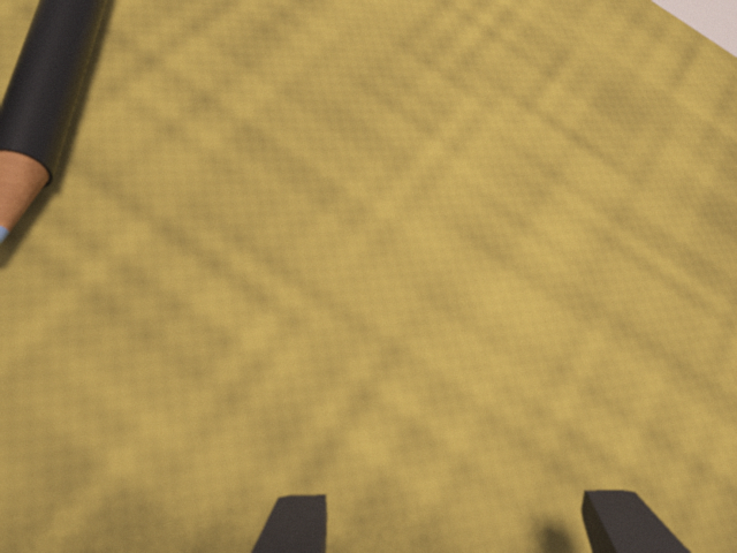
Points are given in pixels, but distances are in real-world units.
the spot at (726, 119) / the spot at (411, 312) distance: 9.4 cm
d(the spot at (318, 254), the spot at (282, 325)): 1.4 cm
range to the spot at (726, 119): 15.3 cm
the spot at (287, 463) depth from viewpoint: 9.3 cm
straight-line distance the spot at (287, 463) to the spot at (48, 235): 4.7 cm
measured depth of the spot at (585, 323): 11.7 cm
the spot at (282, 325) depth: 10.2 cm
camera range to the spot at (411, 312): 10.9 cm
